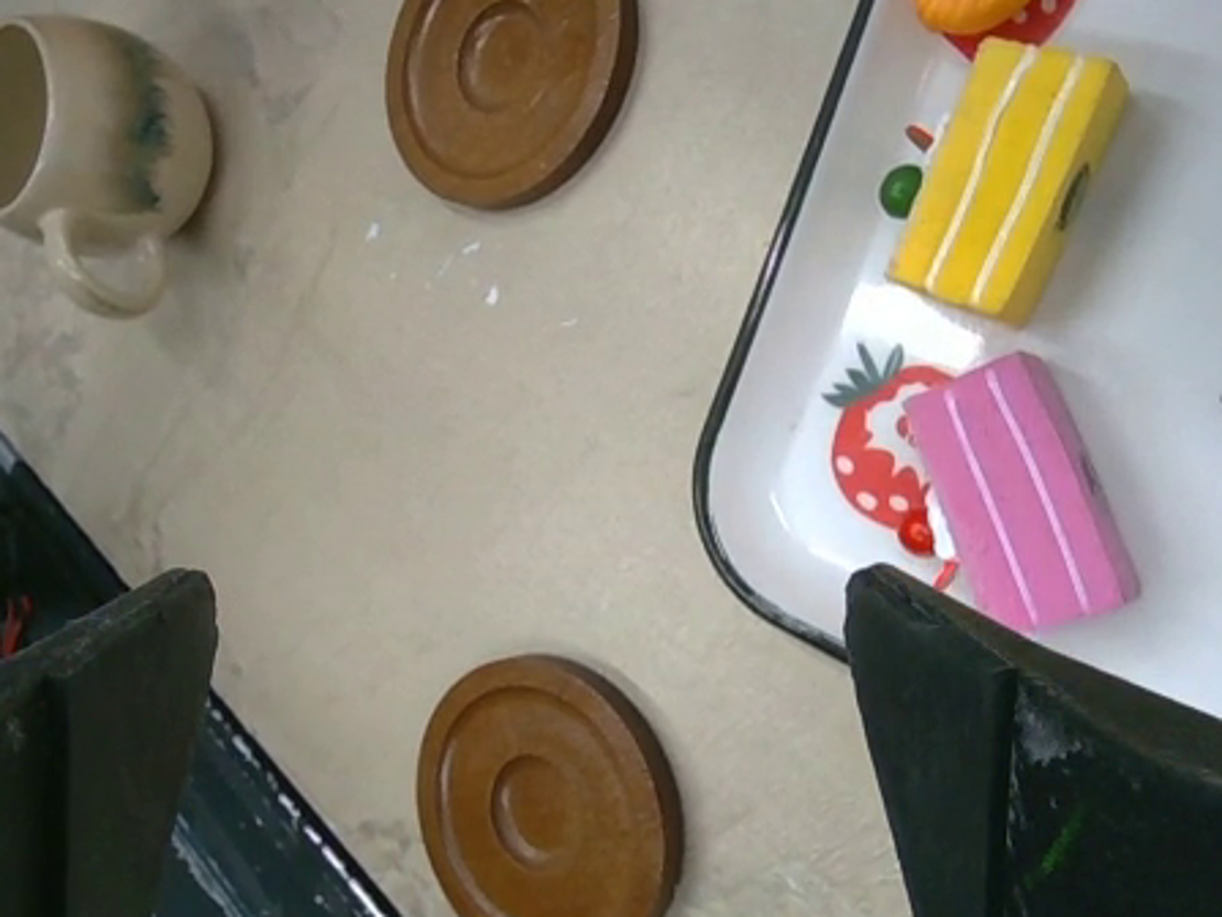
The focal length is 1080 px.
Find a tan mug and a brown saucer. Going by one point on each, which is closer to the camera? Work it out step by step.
Tan mug: pixel (85, 143), depth: about 44.2 cm
Brown saucer: pixel (546, 784), depth: about 37.5 cm
Compare the depths: 37.5 < 44.2
Closer to the camera: brown saucer
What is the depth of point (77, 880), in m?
0.105
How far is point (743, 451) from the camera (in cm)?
33.1
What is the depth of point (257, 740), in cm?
48.2
